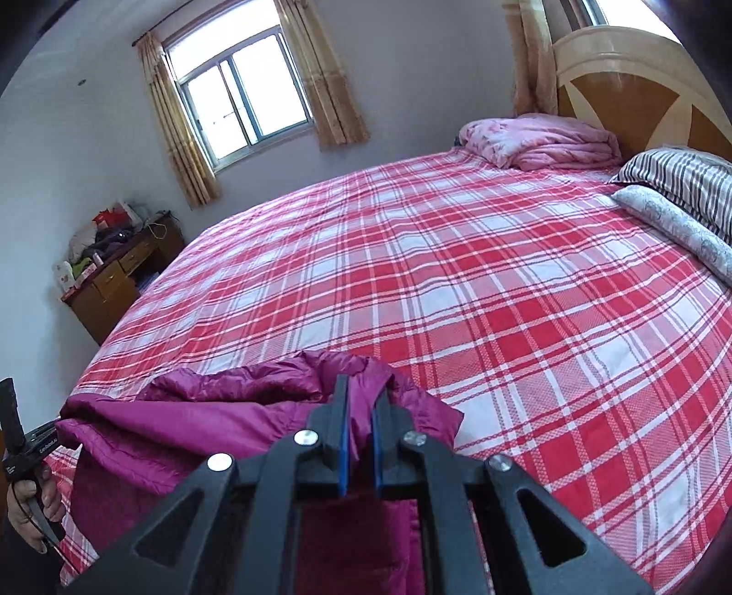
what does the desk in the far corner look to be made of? brown wood
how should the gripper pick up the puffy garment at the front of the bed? Pinch a raised fold of the fabric and lift slowly so it doesn't slip or snag.
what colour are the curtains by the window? They're a beige-gold colour.
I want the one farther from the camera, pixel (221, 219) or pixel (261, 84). pixel (221, 219)
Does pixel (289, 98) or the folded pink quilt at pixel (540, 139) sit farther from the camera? pixel (289, 98)
